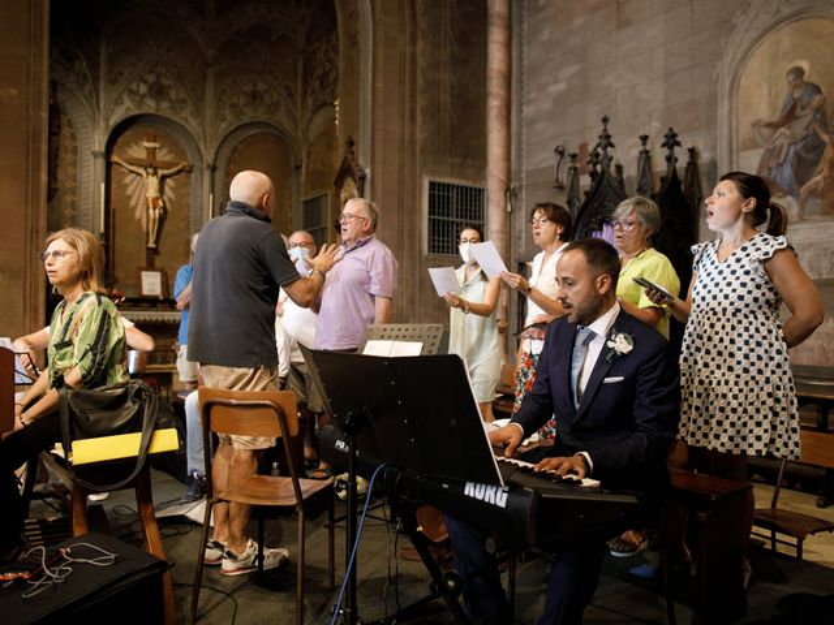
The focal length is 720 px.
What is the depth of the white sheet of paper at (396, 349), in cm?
335.9
